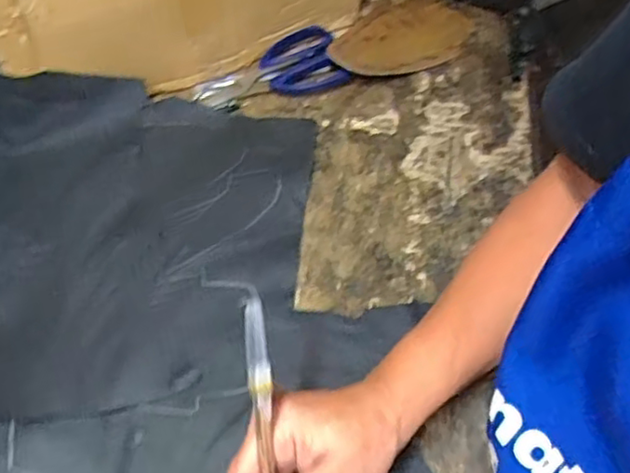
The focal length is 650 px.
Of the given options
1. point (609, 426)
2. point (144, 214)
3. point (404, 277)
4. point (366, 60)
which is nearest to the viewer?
point (609, 426)

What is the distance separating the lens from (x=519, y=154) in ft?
1.807

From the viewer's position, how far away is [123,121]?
578 mm

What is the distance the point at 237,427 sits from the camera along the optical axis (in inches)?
16.47

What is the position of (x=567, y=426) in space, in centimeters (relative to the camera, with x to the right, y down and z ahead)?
(11.7, 8.9, 31.7)

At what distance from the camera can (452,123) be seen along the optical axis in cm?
57.7

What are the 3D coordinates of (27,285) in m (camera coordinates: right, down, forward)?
(-0.223, 0.038, 0.489)

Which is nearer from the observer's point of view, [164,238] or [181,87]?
[164,238]

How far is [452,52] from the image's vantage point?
0.634 meters

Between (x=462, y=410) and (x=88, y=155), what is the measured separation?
0.371m

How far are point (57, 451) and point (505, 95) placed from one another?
0.462 m

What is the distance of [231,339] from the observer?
45.7 cm

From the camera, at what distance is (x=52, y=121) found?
57.1 cm

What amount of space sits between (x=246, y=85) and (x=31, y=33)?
0.199 meters

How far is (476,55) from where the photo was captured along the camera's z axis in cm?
62.9

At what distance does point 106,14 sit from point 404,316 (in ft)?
1.104

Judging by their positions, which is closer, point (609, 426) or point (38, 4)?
point (609, 426)

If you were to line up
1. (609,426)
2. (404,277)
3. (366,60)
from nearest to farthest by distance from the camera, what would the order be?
(609,426) → (404,277) → (366,60)

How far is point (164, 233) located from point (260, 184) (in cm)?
8.9

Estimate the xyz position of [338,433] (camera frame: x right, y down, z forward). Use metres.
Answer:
(0.012, 0.103, 0.346)

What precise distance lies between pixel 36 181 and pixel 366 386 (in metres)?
0.347

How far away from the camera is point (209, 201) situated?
53.7 cm

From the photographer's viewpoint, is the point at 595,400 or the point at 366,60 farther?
the point at 366,60
